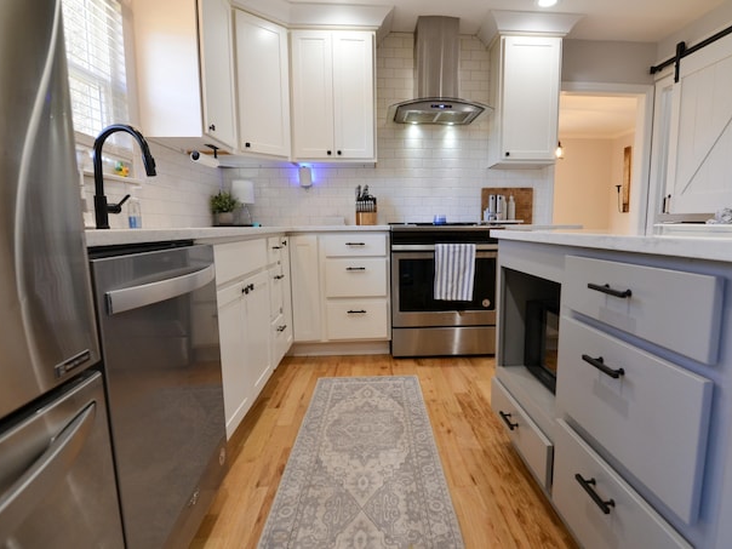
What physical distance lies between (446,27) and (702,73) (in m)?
2.09

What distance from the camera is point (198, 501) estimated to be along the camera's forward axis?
1030 mm

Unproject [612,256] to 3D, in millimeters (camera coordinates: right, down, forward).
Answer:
(598, -44, 827)

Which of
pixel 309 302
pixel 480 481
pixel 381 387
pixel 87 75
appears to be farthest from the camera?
pixel 309 302

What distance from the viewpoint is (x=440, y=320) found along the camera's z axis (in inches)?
102

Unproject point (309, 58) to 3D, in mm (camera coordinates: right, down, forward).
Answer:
(-426, -1641, 2656)

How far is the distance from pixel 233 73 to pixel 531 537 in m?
2.91

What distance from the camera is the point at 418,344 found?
2.62 metres

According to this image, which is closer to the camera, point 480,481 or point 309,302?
point 480,481

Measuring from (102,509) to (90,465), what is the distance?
0.09 m

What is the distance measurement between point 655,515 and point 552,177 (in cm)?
307

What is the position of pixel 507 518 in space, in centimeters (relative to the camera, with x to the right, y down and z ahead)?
(47, 81, 115)

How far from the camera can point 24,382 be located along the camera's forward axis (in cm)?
50

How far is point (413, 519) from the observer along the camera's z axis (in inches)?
45.5

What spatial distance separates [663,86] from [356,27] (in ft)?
9.19

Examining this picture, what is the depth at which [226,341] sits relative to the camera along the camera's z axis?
4.50 feet

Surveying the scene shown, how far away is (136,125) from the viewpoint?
6.35 feet

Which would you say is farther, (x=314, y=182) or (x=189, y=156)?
(x=314, y=182)

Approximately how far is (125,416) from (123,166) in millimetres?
1500

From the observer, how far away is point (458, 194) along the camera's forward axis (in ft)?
10.4

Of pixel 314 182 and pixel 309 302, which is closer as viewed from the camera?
pixel 309 302

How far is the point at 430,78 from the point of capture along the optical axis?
2.81 metres

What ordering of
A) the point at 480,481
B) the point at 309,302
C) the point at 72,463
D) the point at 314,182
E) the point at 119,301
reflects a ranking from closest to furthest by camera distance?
the point at 72,463 < the point at 119,301 < the point at 480,481 < the point at 309,302 < the point at 314,182
